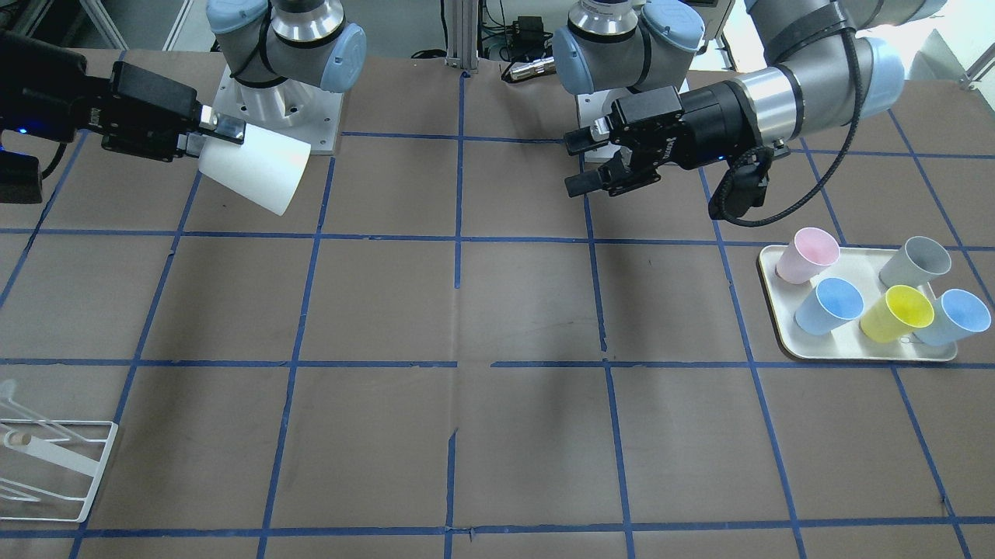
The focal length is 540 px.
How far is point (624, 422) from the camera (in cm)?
81.7
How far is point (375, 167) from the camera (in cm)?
103.9
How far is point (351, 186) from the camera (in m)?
1.019
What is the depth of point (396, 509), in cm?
74.2
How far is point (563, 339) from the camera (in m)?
0.881
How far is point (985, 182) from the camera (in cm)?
109.5
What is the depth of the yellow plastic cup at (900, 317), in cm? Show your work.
Opposite edges: (878, 341), (921, 293)
True size ≈ 9.9 cm
Size in pixels = √((921 - 878)² + (341 - 293)²) = 64 px
Depth = focal length × true size / size in pixels = 540 × 9.9 / 64 = 83.5 cm
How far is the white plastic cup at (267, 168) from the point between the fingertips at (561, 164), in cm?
28.2
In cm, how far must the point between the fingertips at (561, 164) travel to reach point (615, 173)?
6.5
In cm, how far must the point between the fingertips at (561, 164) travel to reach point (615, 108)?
8.8
